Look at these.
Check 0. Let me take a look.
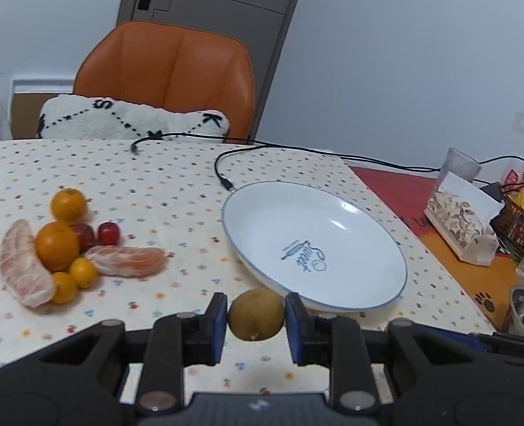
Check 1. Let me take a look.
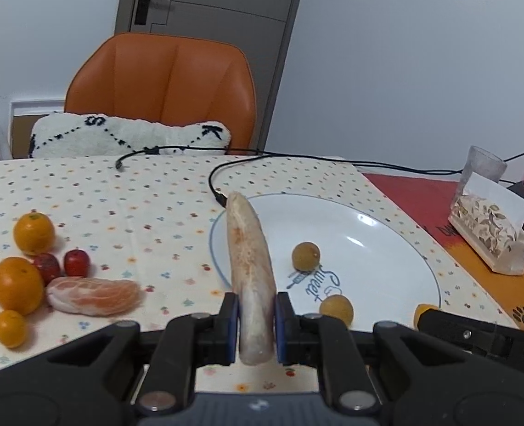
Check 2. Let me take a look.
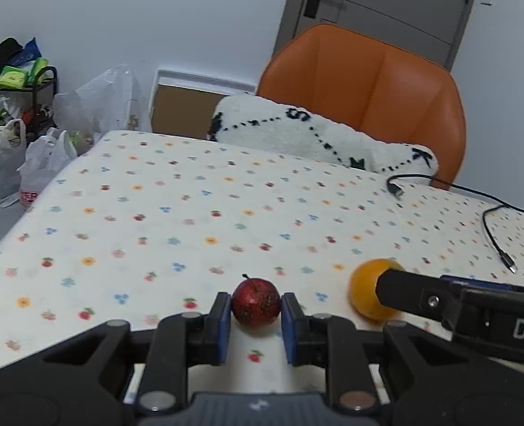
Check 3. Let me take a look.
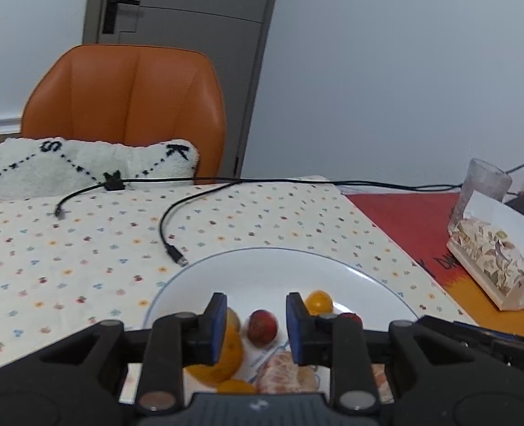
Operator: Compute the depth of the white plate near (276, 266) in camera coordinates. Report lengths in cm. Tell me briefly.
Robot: Estimated at 28.3 cm.
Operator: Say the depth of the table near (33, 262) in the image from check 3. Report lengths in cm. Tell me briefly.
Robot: Maybe 26.0 cm.
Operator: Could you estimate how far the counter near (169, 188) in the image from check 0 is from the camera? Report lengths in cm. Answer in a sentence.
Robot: The counter near (169, 188) in the image from check 0 sits about 41.4 cm away.
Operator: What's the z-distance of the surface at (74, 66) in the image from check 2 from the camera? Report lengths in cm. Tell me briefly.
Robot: 131.8 cm, roughly.
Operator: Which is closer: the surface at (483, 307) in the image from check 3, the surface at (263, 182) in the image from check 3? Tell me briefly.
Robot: Closer: the surface at (483, 307) in the image from check 3
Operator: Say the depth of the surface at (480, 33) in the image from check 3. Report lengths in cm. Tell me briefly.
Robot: Approximately 65.7 cm.
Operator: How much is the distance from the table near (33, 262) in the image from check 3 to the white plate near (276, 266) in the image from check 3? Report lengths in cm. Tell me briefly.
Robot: Approximately 22.3 cm.
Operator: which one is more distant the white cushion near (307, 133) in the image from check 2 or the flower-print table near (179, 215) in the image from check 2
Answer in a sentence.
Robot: It would be the white cushion.
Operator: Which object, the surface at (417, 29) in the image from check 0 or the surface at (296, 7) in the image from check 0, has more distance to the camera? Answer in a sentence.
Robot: It would be the surface at (296, 7) in the image from check 0.
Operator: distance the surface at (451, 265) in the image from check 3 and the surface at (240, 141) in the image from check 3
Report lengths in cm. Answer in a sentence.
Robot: I get 152.1 cm.
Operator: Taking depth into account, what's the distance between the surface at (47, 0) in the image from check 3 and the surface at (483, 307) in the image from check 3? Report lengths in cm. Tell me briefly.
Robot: Best guess: 167.3 cm.
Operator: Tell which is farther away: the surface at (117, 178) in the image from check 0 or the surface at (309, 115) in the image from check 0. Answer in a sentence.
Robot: My answer is the surface at (309, 115) in the image from check 0.
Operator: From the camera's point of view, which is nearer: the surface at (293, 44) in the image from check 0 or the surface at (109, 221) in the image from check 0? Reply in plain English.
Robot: Looks like the surface at (109, 221) in the image from check 0.
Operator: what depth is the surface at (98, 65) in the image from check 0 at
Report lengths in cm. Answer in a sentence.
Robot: The depth is 73.3 cm.
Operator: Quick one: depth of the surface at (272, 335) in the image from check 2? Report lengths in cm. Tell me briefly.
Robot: Looks like 17.0 cm.
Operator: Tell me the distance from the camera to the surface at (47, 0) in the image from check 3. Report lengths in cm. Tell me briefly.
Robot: 100.9 cm or so.
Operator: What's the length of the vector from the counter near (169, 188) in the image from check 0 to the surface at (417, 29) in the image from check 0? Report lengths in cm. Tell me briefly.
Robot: approx 104.4 cm
